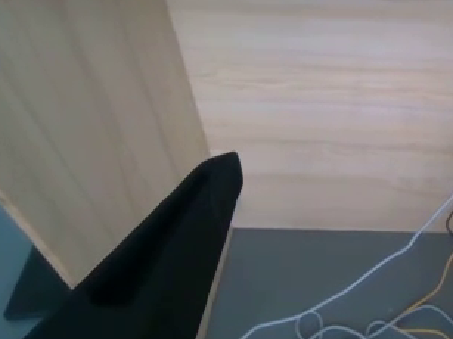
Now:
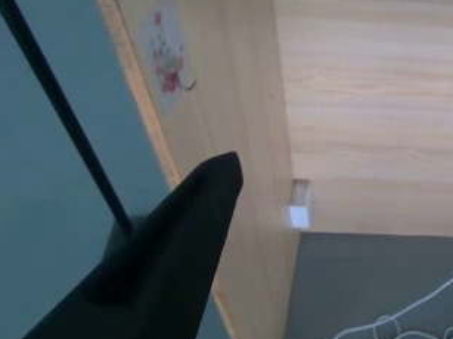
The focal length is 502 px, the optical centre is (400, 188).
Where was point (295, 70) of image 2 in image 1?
[198, 64]
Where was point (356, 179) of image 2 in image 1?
[278, 173]
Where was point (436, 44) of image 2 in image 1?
[332, 38]
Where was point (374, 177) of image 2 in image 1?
[296, 172]
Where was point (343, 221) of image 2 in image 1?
[273, 217]
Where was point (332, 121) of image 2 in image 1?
[244, 116]
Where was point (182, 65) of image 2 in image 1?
out of view
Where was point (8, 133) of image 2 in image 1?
out of view
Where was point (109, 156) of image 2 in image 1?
hidden
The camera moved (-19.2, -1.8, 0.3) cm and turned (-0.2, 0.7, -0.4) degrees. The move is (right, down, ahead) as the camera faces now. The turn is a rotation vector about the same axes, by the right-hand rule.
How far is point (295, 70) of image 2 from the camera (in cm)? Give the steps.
Same point in image 1: (198, 64)
Lens distortion: small
With the camera's turn undone = (198, 64) rotated by (0.2, -0.7, 0.4) degrees = (192, 60)
Parallax in x = 192 - 295 = -103 px
Pixels from centre = 192 - 400 = -208 px
Depth = (focal length * move right - pixels from centre * move ahead) / parallax = (502 * (-19.2) - (-208) * 0.3) / (-103) = (-9638.4 - (-62.4)) / (-103) = -9576 / (-103) = 93.0 cm
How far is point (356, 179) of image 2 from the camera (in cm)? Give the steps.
Same point in image 1: (278, 173)
Lens distortion: small
With the camera's turn undone = (278, 173) rotated by (0.2, -0.7, 0.4) degrees = (272, 170)
Parallax in x = 272 - 356 = -84 px
Pixels from centre = 272 - 400 = -128 px
Depth = (focal length * move right - pixels from centre * move ahead) / parallax = (502 * (-19.2) - (-128) * 0.3) / (-84) = (-9638.4 - (-38.4)) / (-84) = -9600 / (-84) = 114.3 cm
